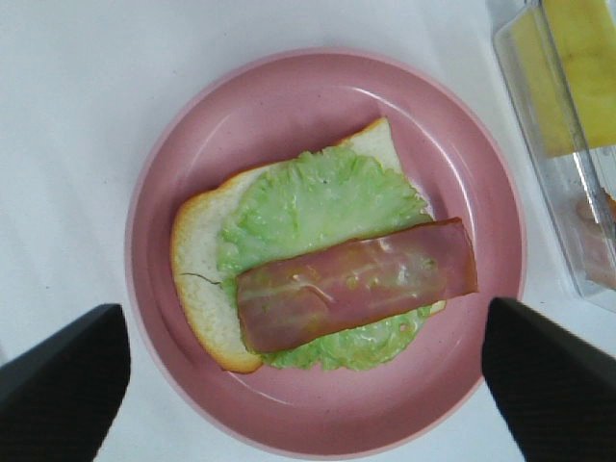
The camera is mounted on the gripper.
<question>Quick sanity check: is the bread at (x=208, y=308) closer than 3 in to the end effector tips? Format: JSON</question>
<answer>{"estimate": false}</answer>
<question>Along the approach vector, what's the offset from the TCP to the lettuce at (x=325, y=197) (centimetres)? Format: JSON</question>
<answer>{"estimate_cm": 12.9}</answer>
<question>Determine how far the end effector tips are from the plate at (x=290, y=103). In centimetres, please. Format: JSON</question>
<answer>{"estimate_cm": 16.5}</answer>
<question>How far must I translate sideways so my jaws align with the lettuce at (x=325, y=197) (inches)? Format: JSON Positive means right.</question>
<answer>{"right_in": 0.5}</answer>
